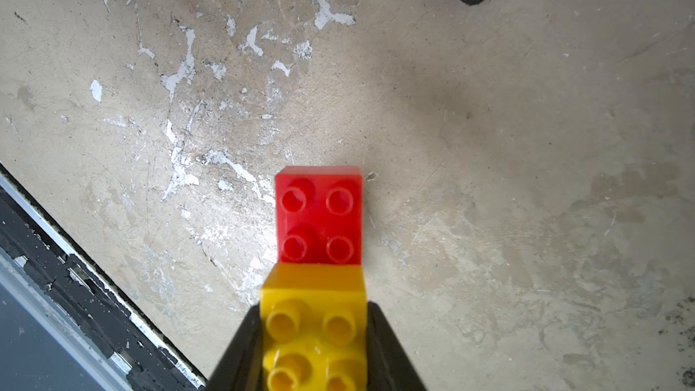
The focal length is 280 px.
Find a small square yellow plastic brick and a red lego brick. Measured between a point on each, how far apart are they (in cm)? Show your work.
Small square yellow plastic brick: at (313, 297), depth ≈ 8.1 cm
Red lego brick: at (318, 192), depth ≈ 9.9 cm
Difference across the image ≈ 2.7 cm
Depth difference = 9.9 − 8.1 = 1.8 cm
Total distance = √(difference across the image² + depth difference²) = √(2.7² + 1.8²) = 3.2 cm
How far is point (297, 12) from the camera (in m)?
0.220
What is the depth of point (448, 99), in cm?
21.5
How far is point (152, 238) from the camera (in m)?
0.264
